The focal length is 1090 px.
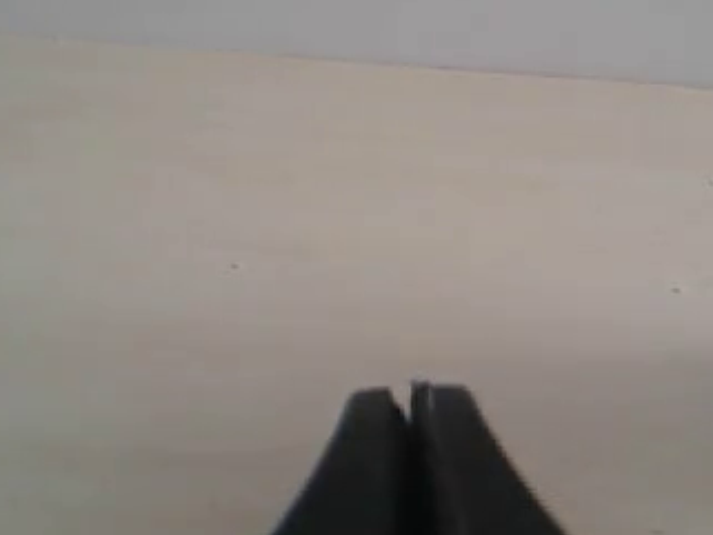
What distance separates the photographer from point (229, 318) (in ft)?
1.51

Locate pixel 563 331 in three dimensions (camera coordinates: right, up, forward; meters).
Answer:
(0.088, -0.027, 0.464)

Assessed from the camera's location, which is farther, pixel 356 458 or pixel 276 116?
pixel 276 116

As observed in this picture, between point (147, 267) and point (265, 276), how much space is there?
0.05 m

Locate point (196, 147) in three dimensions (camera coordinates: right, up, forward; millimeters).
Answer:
(-84, 63, 577)

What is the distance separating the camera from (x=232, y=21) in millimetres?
664

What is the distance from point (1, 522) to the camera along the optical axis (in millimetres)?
367

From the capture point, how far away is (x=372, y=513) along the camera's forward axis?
91 millimetres

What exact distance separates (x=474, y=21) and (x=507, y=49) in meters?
0.03

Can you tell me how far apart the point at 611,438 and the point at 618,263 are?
0.392 ft

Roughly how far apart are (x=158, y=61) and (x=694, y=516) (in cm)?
42.3

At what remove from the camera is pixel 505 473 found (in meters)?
0.10

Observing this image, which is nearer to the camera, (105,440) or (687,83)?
(105,440)

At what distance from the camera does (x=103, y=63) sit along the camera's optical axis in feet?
2.15

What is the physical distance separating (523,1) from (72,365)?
0.36m

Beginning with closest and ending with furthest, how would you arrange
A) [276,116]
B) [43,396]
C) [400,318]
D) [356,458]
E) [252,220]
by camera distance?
[356,458]
[43,396]
[400,318]
[252,220]
[276,116]

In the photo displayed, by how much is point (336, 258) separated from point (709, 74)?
309 millimetres

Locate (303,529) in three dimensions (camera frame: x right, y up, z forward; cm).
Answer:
(-0.4, -2.1, 8.9)

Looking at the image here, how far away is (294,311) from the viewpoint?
1.528 feet

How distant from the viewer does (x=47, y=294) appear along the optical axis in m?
0.47

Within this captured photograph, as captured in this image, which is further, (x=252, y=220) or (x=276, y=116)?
(x=276, y=116)

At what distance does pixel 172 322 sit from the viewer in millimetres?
456

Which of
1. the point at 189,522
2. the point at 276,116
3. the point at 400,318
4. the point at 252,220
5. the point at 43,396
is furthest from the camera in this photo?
the point at 276,116
